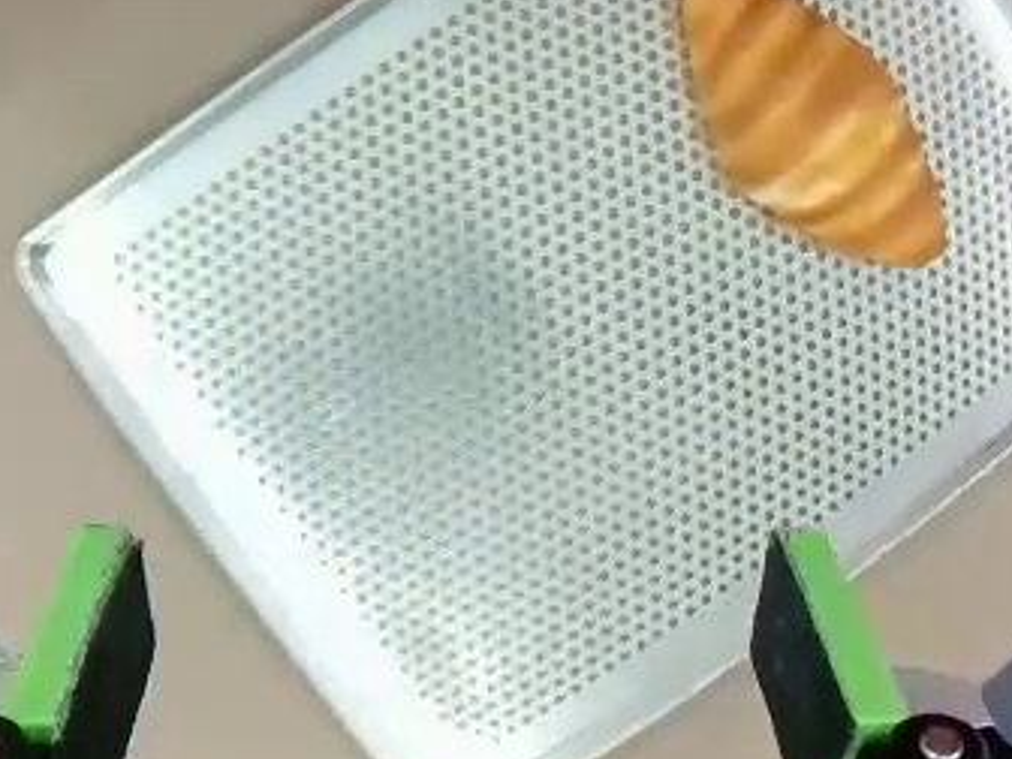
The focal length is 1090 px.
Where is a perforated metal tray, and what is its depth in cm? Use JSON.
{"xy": [435, 317], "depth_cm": 42.5}
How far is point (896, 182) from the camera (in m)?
0.387
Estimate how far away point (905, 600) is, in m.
0.433
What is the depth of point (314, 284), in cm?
42.3
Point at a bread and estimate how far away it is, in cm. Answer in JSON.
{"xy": [808, 128], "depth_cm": 38.1}
